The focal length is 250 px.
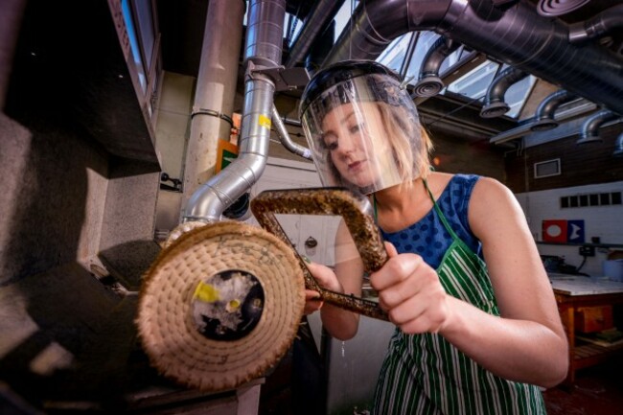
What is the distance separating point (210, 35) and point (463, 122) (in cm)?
687

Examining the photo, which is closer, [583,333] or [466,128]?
[583,333]

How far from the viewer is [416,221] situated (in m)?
1.16

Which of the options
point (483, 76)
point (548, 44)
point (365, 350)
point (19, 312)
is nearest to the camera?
point (19, 312)

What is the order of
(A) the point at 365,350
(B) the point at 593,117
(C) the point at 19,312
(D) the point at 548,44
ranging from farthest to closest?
(B) the point at 593,117
(D) the point at 548,44
(A) the point at 365,350
(C) the point at 19,312

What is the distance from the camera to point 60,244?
119cm

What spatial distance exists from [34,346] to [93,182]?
3.62ft

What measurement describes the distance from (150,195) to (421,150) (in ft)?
6.31

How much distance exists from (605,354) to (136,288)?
542cm

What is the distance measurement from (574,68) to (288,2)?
162 inches

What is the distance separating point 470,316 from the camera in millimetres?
623

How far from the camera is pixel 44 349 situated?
2.46ft

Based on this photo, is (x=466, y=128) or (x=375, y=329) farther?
(x=466, y=128)

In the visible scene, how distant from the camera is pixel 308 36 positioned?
345 cm

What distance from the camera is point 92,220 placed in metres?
1.56

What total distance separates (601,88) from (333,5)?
427cm

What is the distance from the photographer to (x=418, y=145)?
118 cm

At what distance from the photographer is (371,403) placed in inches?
102

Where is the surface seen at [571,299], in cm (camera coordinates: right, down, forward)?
(320, 113, 305)

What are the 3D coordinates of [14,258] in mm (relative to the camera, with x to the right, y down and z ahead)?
(-1067, 183, 892)

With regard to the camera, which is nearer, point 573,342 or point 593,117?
point 573,342

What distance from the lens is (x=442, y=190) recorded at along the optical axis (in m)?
1.12

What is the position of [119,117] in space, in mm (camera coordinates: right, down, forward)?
(-835, -391, 1077)
